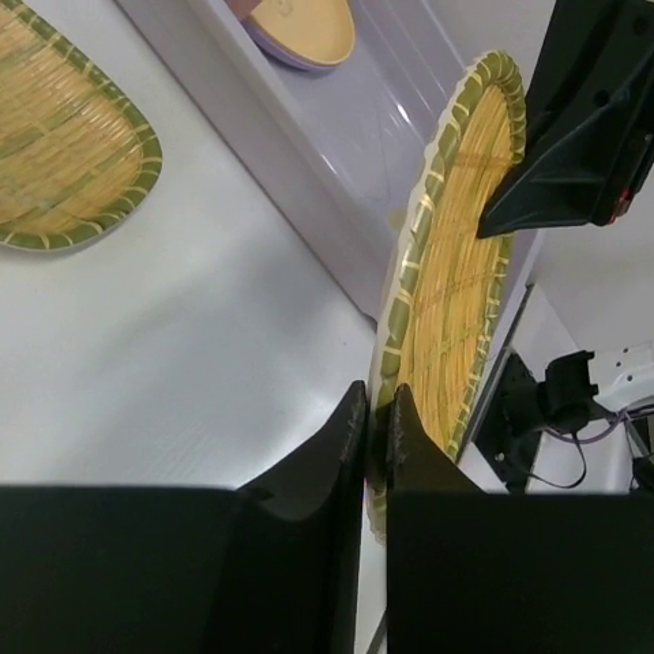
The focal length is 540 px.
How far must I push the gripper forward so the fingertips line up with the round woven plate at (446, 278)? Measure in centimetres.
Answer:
I'd say 8.1 cm.
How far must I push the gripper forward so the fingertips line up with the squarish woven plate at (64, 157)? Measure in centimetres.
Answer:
I'd say 26.6 cm.
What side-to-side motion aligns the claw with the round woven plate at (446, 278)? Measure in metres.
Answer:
It's 0.024 m right.
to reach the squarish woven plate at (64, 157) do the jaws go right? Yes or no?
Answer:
No
